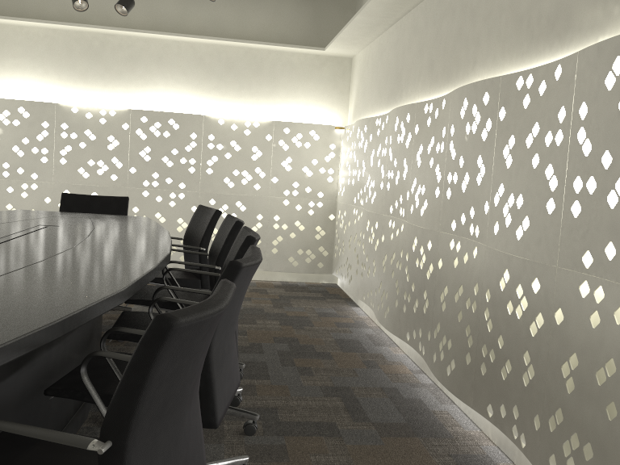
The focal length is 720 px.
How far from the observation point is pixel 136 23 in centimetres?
608

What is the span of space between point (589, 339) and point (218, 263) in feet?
5.66

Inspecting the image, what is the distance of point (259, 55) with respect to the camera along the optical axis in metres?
6.23

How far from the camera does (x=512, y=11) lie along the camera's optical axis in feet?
9.23

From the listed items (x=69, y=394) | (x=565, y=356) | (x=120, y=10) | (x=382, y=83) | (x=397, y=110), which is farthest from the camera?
(x=382, y=83)

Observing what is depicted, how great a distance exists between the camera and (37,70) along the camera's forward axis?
6023 millimetres

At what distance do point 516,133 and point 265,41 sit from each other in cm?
406

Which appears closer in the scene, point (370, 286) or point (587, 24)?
point (587, 24)

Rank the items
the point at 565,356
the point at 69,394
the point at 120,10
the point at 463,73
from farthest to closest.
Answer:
1. the point at 120,10
2. the point at 463,73
3. the point at 565,356
4. the point at 69,394

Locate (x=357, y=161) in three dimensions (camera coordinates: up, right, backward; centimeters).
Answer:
(54, 36, -547)

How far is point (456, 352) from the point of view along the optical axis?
3.00m

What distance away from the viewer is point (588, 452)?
81.1 inches

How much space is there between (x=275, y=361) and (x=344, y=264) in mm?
2150

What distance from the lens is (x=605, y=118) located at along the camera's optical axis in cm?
193

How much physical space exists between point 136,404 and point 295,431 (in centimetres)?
169

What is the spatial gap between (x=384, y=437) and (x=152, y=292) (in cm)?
128

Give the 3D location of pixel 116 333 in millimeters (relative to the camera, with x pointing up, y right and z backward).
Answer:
(-353, -677, -2533)

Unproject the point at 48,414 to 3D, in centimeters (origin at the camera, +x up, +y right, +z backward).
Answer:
(-57, -82, -226)

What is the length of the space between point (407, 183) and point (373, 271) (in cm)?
92

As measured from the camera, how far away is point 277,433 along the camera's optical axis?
8.89 feet

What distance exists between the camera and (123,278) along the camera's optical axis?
6.76ft

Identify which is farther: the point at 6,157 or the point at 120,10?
the point at 6,157

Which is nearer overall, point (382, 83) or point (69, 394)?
point (69, 394)
